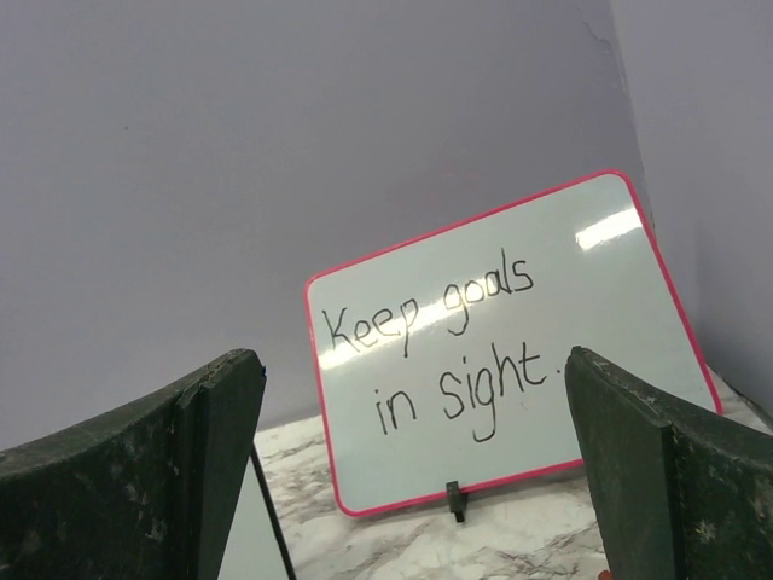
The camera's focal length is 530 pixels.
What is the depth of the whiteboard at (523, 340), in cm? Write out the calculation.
True span ≈ 41.6 cm
Endpoints: (323, 414), (671, 287)
Span in pixels = sqrt((671 - 323)^2 + (414 - 287)^2) = 370 px
Distance = focal length * true span / span in pixels = 530 * 41.6 / 370 = 59.6 cm
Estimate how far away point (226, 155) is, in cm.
71.4
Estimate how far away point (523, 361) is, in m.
0.57
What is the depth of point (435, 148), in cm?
71.7
